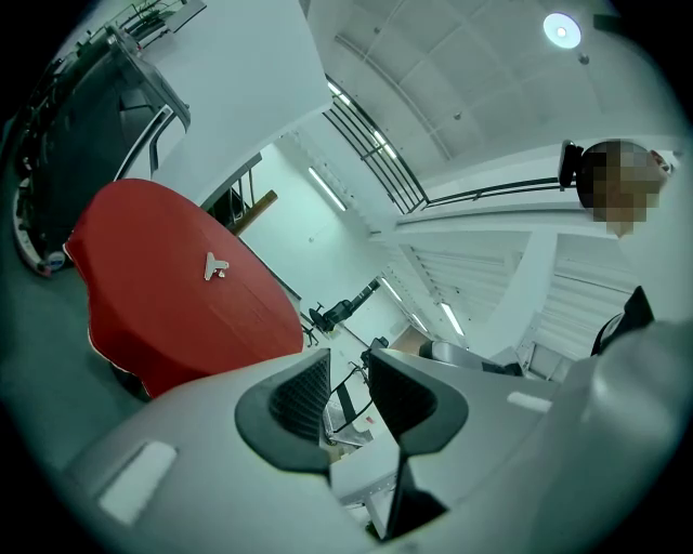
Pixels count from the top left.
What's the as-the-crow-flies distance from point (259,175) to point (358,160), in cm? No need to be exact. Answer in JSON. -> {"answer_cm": 233}
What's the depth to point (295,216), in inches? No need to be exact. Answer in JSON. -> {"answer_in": 147}
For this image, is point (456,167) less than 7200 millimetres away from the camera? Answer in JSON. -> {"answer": true}
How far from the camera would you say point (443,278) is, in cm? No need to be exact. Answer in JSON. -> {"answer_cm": 305}
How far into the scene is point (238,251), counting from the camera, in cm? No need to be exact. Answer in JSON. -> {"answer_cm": 87}
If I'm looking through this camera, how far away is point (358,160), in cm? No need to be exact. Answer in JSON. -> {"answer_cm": 271}
